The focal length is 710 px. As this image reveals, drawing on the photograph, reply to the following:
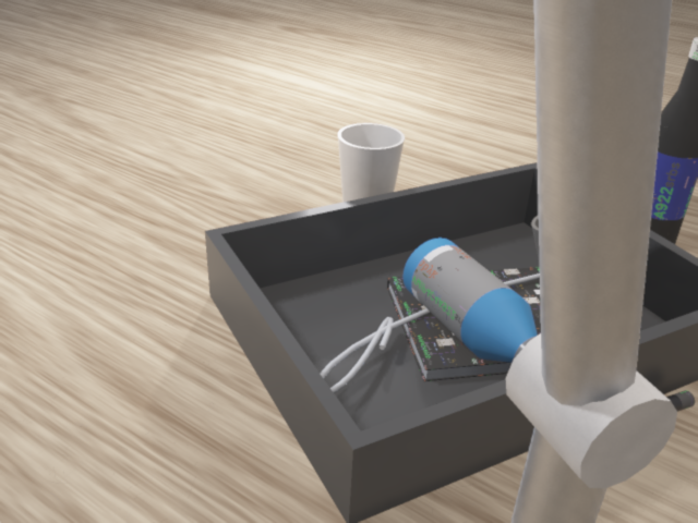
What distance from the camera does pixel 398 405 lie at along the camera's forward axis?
1.911ft

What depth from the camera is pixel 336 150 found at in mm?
1021

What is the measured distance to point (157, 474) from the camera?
51.7cm

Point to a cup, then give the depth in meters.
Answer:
[369,163], 0.767 meters

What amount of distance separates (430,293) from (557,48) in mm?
411

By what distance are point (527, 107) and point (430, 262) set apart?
67.2cm

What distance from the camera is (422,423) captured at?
1.534 ft

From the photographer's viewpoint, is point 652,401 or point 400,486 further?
point 400,486

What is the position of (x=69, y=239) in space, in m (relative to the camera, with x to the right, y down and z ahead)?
(-0.311, -0.025, 0.788)

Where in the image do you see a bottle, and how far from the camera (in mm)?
(469, 301), 586 mm

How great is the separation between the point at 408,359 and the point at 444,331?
0.043m

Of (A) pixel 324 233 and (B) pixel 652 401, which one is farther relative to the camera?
(A) pixel 324 233

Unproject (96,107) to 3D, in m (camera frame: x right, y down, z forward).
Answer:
(-0.401, -0.245, 1.128)

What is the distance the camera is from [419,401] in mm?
588

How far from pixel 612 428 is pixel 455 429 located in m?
0.189

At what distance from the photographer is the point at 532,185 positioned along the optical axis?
2.712 feet

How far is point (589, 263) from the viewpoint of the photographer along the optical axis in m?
0.267

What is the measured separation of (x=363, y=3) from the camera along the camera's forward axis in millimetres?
1809
